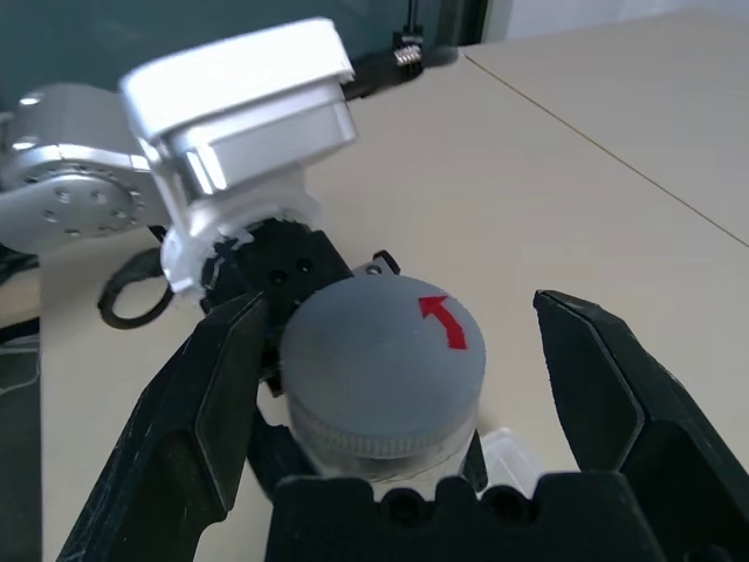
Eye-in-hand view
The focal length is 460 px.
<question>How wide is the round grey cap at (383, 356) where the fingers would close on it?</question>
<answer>The round grey cap at (383, 356): about 1.9 inches.</answer>
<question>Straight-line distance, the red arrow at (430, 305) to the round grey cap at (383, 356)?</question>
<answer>Somewhere around 0.8 inches.</answer>
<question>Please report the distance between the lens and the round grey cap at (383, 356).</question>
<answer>It's 4.3 inches away.</answer>
